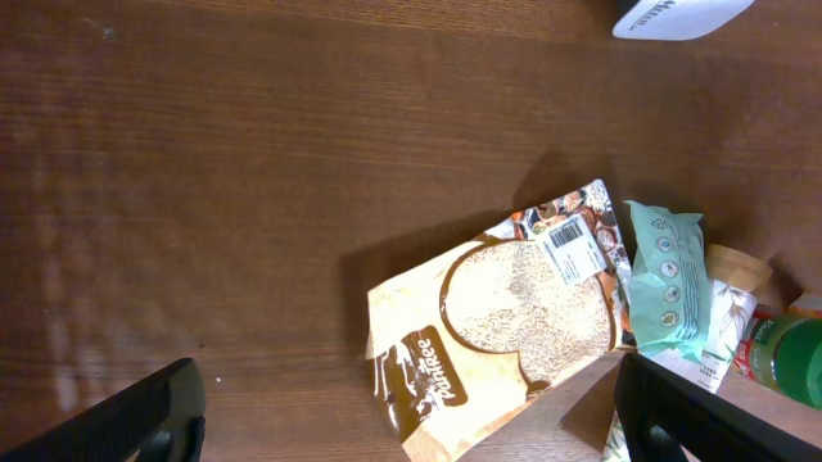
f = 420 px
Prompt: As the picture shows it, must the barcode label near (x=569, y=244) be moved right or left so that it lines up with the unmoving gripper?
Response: Left

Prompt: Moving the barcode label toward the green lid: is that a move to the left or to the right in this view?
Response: Right

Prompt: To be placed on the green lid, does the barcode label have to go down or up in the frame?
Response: Down

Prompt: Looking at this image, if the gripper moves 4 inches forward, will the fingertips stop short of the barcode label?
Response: Yep

